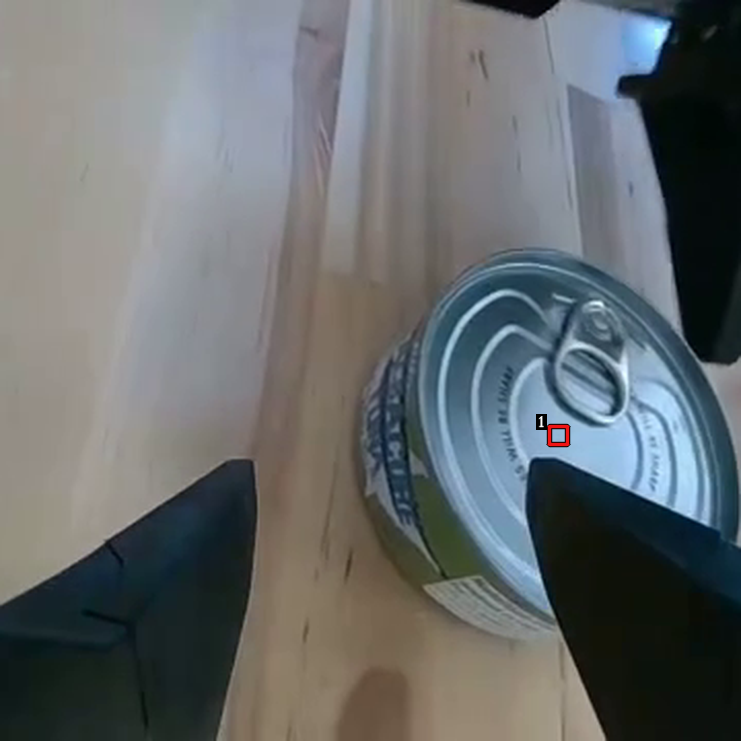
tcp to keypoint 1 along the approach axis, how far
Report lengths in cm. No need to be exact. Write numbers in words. three centimetres
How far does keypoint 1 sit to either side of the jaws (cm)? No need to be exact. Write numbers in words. right: four centimetres
